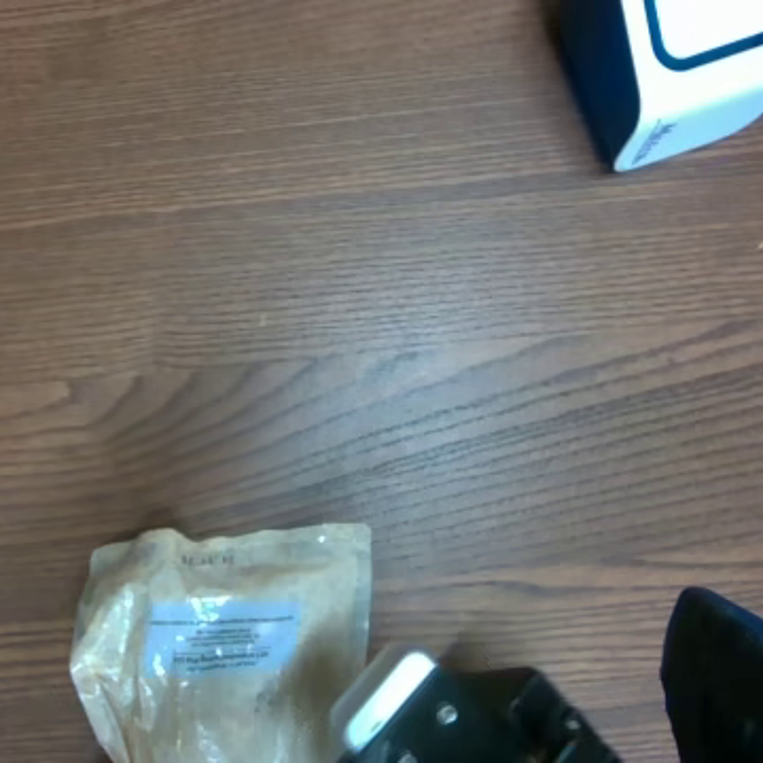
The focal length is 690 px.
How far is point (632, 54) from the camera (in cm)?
32.1
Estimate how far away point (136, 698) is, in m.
0.317
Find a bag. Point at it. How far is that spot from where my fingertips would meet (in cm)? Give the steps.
Where the fingertips would meet: at (284, 627), depth ≈ 9.5 cm
Bag: at (219, 645), depth ≈ 32.4 cm
Forward = object depth - fingertip depth = 32.4 - 9.5 = 22.9 cm
Right of the fingertips ≈ -3.3 cm
Down from the fingertips ≈ 8.9 cm
Total distance = √(forward² + right² + down²) = √(22.9² + (-3.3)² + 8.9²) = 24.8 cm
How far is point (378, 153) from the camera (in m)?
0.384
